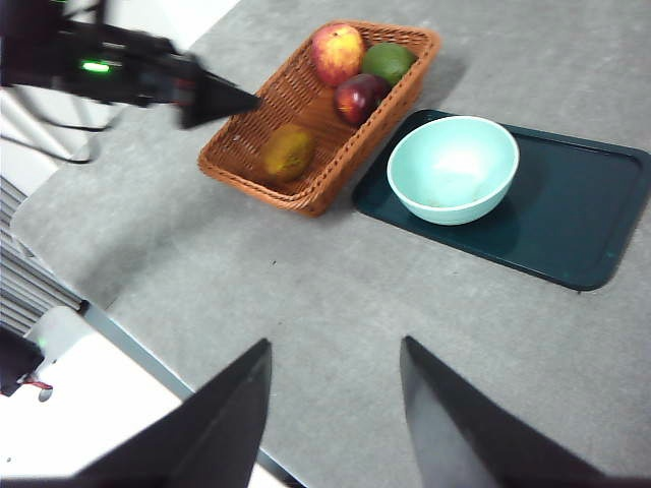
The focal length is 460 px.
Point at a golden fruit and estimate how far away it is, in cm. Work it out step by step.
Pixel: (288, 149)
Edge pixels: (267, 177), (306, 130)
Size in the image = sqrt((306 - 267)^2 + (177 - 130)^2) = 61 px
Actual size ≈ 7.2 cm
Depth = focal length * actual size / size in the image = 460 * 7.2 / 61 = 54.3 cm
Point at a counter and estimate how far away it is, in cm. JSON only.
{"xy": [336, 275], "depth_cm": 47.3}
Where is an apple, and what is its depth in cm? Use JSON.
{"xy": [338, 52], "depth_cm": 57.5}
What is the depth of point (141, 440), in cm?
7.6
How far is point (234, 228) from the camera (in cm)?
55.8
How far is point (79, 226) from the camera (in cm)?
65.2
